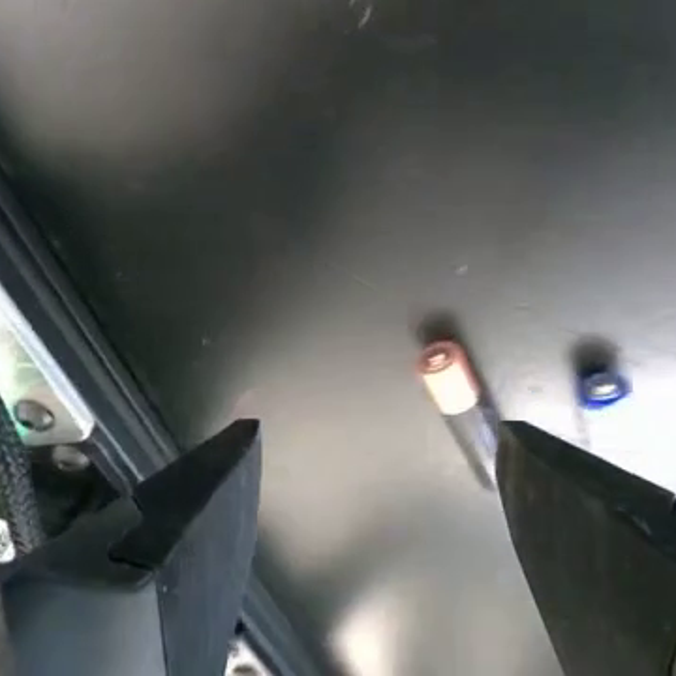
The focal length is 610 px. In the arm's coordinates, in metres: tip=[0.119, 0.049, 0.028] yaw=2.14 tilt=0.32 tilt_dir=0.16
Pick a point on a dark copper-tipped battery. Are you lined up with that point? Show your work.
Dark copper-tipped battery: pixel (444, 367)
Where the gripper would land: (388, 336)
Gap right in the picture ~ 0.013 m
Gap up in the picture ~ -0.004 m
Picture right, in the arm's axes = (cos(yaw), sin(yaw)) = (cos(2.14), sin(2.14)) = (-0.539, 0.842)
Picture up, in the arm's axes = (-sin(yaw), cos(yaw)) = (-0.842, -0.539)
Move = gap right * picture right + gap up * picture up = 0.013 * (-0.539, 0.842) + (-0.004) * (-0.842, -0.539) = (-0.004, 0.013) m
Goal = tip + move = (0.119, 0.049) + (-0.004, 0.013) = (0.115, 0.062) m
Distance to move = sqrt((-0.004)**2 + 0.013**2) = 0.014 m
Lined up (within 0.02 m)? 0.014 < 0.02, so yes
